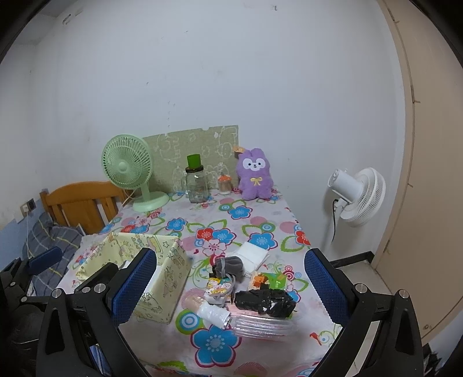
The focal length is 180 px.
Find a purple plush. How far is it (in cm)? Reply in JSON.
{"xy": [253, 166], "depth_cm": 69.2}
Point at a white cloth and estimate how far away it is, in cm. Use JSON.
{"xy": [253, 255], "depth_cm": 38.4}
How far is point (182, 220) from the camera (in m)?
0.595
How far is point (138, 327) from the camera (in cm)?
23.8
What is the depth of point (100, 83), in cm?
58.3
